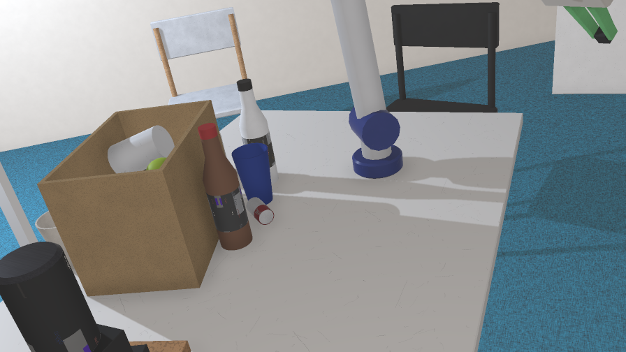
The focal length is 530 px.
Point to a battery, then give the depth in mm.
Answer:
(260,211), 1007 mm

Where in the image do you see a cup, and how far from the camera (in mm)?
[254,170], 1040 mm

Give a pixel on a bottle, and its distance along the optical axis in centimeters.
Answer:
(223, 193), 90.6 centimeters

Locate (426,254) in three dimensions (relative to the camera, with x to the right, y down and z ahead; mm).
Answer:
(185, 128, 865)

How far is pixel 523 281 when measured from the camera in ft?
6.023

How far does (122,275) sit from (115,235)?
0.261 ft

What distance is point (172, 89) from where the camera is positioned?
2787mm

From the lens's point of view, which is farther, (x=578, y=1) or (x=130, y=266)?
(x=578, y=1)

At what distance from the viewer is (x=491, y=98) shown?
202.6 cm

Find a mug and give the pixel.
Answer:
(140, 150)

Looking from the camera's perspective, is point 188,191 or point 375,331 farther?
point 188,191

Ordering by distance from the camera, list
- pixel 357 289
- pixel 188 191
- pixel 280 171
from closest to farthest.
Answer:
pixel 357 289
pixel 188 191
pixel 280 171

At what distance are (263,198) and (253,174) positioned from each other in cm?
6.3

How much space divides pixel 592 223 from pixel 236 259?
5.460ft

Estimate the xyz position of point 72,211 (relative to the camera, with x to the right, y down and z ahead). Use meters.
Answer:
(-0.373, 0.055, 0.822)

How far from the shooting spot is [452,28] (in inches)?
78.78

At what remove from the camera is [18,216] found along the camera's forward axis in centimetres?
224.0

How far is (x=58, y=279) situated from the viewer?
20.35 inches

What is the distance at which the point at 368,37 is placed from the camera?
1.002 metres

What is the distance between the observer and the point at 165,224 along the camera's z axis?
0.822m

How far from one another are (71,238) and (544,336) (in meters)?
1.385
